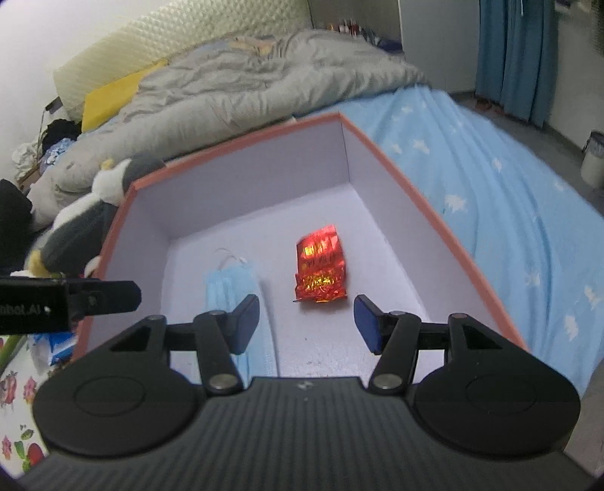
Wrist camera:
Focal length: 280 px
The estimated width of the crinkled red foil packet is 52 mm.
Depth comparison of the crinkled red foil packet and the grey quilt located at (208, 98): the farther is the grey quilt.
